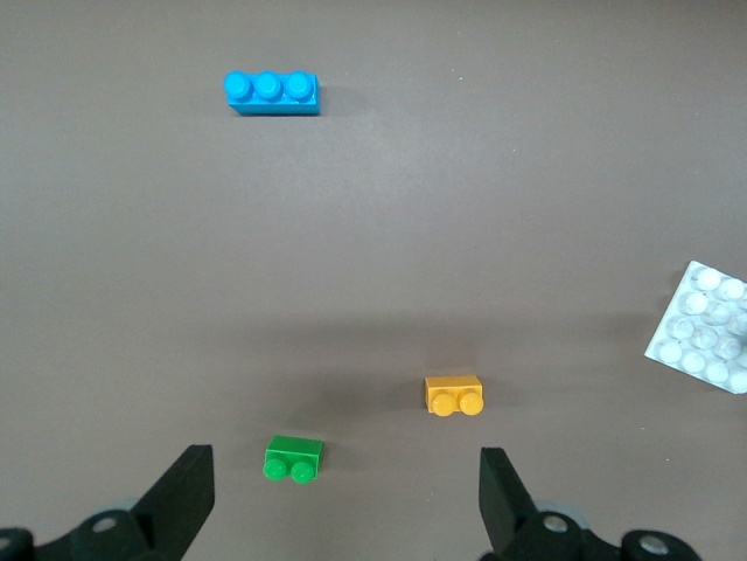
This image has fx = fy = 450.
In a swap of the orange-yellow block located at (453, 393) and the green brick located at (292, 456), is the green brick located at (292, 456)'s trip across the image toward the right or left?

right

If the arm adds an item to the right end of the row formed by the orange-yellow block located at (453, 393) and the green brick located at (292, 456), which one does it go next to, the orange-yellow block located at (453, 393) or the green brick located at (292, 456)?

the orange-yellow block

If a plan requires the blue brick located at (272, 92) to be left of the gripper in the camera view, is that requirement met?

yes

